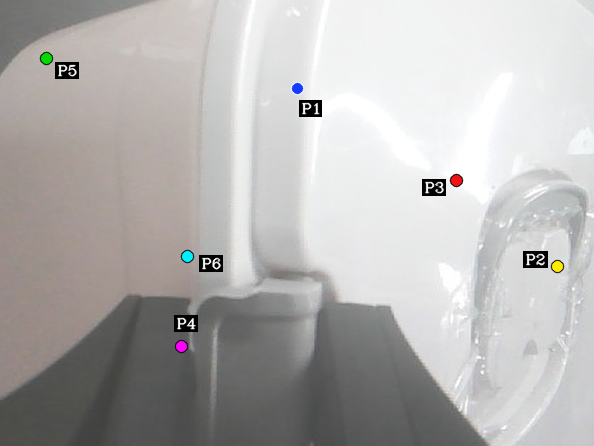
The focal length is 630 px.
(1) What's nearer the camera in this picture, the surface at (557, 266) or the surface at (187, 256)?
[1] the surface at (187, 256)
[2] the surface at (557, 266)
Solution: 1
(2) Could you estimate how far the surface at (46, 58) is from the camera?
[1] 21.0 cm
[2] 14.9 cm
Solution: 2
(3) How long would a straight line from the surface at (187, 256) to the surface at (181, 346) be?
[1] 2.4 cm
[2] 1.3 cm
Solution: 1
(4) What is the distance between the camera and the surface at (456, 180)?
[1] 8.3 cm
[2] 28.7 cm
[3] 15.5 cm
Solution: 3
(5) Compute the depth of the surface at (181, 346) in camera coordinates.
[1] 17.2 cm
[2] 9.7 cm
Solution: 2
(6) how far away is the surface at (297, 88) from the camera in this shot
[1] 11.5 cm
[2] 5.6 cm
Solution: 1
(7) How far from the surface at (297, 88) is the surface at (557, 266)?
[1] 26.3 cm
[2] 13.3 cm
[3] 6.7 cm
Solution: 2
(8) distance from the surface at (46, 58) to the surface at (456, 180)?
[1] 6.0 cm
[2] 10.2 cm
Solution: 2
